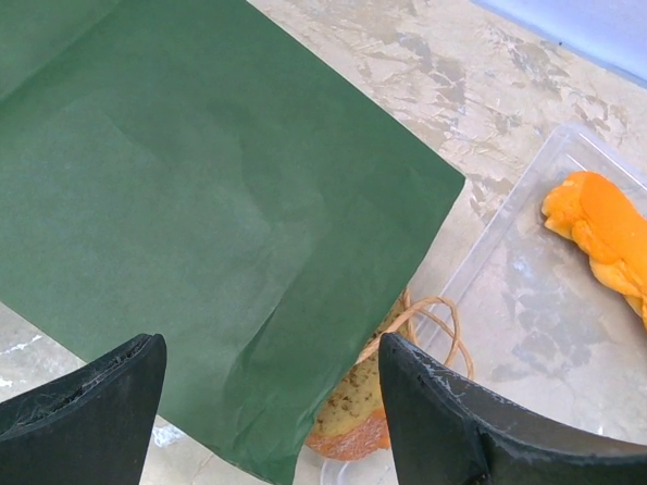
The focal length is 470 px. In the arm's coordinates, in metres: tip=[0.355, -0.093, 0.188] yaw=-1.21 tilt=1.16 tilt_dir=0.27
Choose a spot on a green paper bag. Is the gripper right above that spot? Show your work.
Green paper bag: at (122, 152)
Where the gripper would land: (246, 363)
Offset right in the image ≈ -0.063 m
Offset up in the image ≈ 0.097 m
Image right, in the arm's axes = (cos(yaw), sin(yaw)) = (cos(-1.21), sin(-1.21)) = (0.353, -0.936)
Image up, in the arm's axes = (-sin(yaw), cos(yaw)) = (0.936, 0.353)
Move = offset right × image right + offset up × image up = -0.063 × (0.353, -0.936) + 0.097 × (0.936, 0.353) = (0.069, 0.093) m
Target = tip + move = (0.355, -0.093) + (0.069, 0.093) = (0.424, 0.000) m
Length of the move = √(0.069² + 0.093²) = 0.116 m
Lined up (within 0.02 m)? 0.116 ≥ 0.02, so no
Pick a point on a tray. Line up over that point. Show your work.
Tray: at (570, 358)
Where the gripper would land: (246, 363)
Offset right in the image ≈ 0.268 m
Offset up in the image ≈ 0.020 m
Image right, in the arm's axes = (cos(yaw), sin(yaw)) = (cos(-1.21), sin(-1.21)) = (0.353, -0.936)
Image up, in the arm's axes = (-sin(yaw), cos(yaw)) = (0.936, 0.353)
Move = offset right × image right + offset up × image up = 0.268 × (0.353, -0.936) + 0.020 × (0.936, 0.353) = (0.113, -0.244) m
Target = tip + move = (0.355, -0.093) + (0.113, -0.244) = (0.468, -0.337) m
Length of the move = √(0.113² + (-0.244)²) = 0.269 m
Already lined up (within 0.02 m)? 0.269 ≥ 0.02, so no
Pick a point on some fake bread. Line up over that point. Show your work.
Fake bread: at (593, 216)
Where the gripper would land: (246, 363)
Offset right in the image ≈ 0.280 m
Offset up in the image ≈ 0.126 m
Image right, in the arm's axes = (cos(yaw), sin(yaw)) = (cos(-1.21), sin(-1.21)) = (0.353, -0.936)
Image up, in the arm's axes = (-sin(yaw), cos(yaw)) = (0.936, 0.353)
Move = offset right × image right + offset up × image up = 0.280 × (0.353, -0.936) + 0.126 × (0.936, 0.353) = (0.217, -0.218) m
Target = tip + move = (0.355, -0.093) + (0.217, -0.218) = (0.572, -0.311) m
Length of the move = √(0.217² + (-0.218)²) = 0.308 m
Already lined up (within 0.02 m)? 0.308 ≥ 0.02, so no
